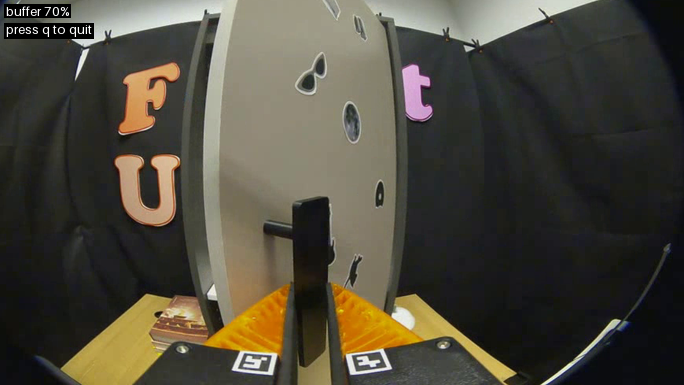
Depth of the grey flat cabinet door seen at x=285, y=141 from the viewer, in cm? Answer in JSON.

{"result_cm": 14.9}

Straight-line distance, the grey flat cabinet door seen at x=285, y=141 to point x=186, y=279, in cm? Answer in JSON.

{"result_cm": 89.6}

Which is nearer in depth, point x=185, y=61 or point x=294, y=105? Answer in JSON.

{"result": "point x=294, y=105"}

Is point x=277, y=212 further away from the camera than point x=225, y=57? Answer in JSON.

{"result": true}

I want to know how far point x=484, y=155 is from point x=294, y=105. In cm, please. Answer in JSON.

{"result_cm": 97.2}

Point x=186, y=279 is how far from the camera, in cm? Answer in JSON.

{"result_cm": 74.6}

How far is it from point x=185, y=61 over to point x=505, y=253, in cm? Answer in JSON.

{"result_cm": 147.0}

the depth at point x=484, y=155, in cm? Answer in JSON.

{"result_cm": 89.6}

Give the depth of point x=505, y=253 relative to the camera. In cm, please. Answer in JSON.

{"result_cm": 77.9}

